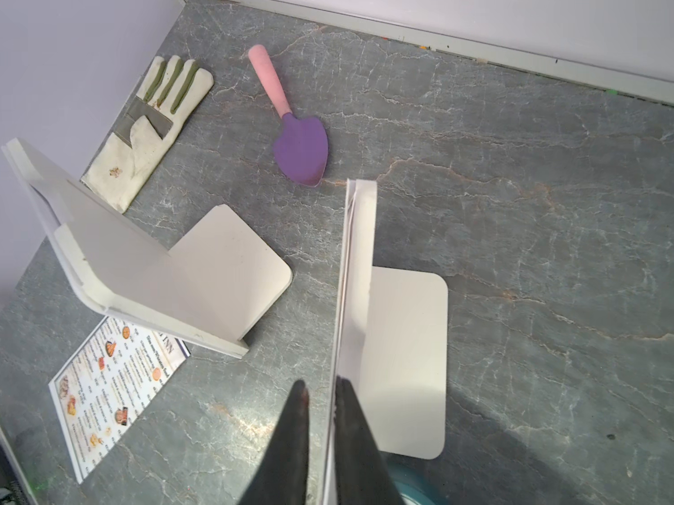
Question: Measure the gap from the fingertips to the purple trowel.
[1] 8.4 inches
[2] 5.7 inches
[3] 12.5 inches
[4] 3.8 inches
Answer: 3

